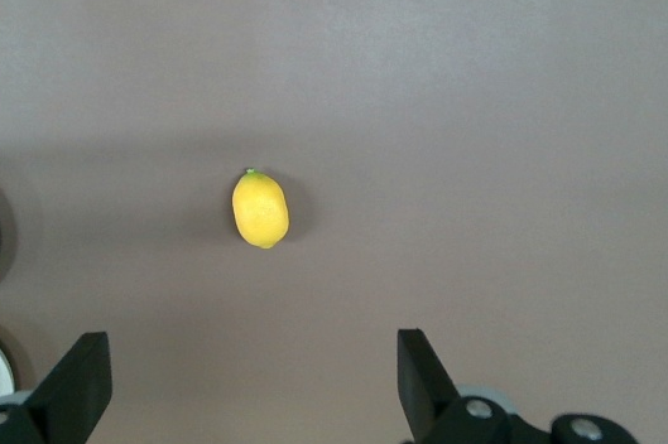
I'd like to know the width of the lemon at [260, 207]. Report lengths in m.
Around 0.06 m
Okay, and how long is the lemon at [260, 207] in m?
Around 0.09 m
